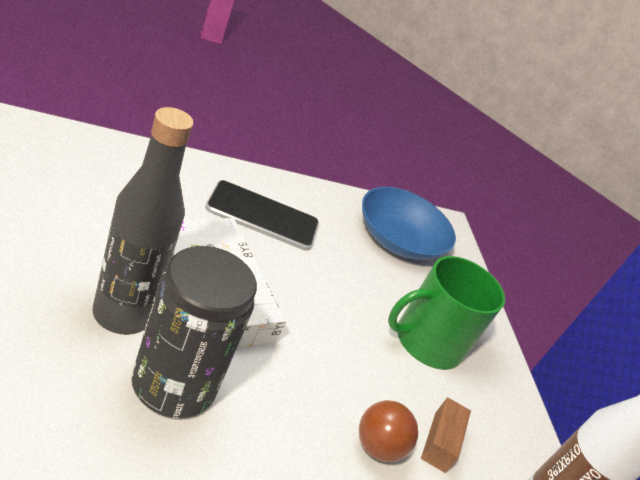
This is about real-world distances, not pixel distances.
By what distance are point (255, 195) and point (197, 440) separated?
1.220ft

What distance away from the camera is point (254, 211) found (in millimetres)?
867

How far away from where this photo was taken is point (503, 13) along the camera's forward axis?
2994mm

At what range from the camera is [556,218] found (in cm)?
266.0

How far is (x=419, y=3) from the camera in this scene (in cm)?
322.1

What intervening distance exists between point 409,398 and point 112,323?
316 mm

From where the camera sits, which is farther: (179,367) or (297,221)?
(297,221)

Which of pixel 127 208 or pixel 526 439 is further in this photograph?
pixel 526 439

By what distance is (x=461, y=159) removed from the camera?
2.750 metres

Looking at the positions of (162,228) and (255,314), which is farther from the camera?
(255,314)

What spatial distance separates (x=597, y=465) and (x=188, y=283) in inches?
14.85

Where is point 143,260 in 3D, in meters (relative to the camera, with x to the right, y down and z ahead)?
(-0.155, 0.018, 0.603)

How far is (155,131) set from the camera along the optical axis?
54.4cm

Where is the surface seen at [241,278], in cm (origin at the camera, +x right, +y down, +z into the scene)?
(-6.4, 3.2, 56.3)

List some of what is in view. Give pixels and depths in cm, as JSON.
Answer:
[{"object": "mug", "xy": [443, 318], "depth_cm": 74.1}, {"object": "bottle", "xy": [144, 229], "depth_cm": 58.0}]

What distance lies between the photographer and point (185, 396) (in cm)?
58.9

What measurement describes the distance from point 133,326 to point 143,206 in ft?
0.472

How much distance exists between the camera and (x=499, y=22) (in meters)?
3.017
